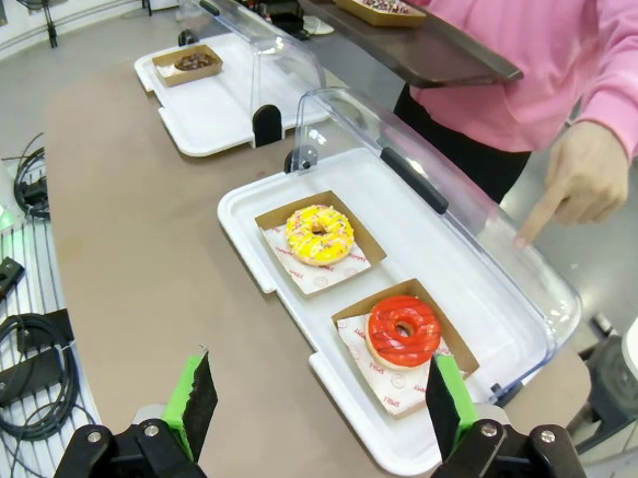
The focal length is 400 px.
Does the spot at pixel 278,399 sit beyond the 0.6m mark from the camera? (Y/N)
N
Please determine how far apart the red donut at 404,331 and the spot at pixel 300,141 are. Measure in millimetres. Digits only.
301
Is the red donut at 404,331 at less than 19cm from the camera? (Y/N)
N
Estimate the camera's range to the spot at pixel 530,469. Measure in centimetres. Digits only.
8.0
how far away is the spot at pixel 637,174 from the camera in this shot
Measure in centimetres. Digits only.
244.2
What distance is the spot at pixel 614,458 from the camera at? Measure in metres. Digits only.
0.656
